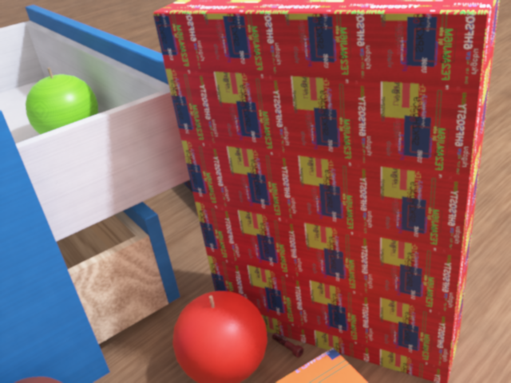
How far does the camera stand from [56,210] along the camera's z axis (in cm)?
38.2

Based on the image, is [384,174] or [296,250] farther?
[296,250]

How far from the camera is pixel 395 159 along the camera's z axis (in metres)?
0.308

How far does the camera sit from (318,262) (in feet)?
1.253

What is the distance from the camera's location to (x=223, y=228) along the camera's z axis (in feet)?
1.346

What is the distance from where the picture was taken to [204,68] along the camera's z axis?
33.6 cm

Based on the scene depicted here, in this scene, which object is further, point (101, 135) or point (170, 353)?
point (170, 353)

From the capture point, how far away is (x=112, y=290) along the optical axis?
438 mm

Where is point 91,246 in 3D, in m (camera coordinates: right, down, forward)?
(-0.177, 0.060, 0.566)

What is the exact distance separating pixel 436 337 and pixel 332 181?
5.38 inches

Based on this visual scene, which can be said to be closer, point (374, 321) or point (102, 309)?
point (374, 321)

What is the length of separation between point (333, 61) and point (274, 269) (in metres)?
0.178

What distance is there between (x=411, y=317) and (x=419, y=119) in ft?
0.503

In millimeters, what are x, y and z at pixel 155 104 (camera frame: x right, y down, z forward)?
(-76, -66, 398)

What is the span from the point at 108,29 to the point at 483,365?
1.331 metres

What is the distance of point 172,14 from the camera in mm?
326

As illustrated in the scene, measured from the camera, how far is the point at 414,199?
316mm
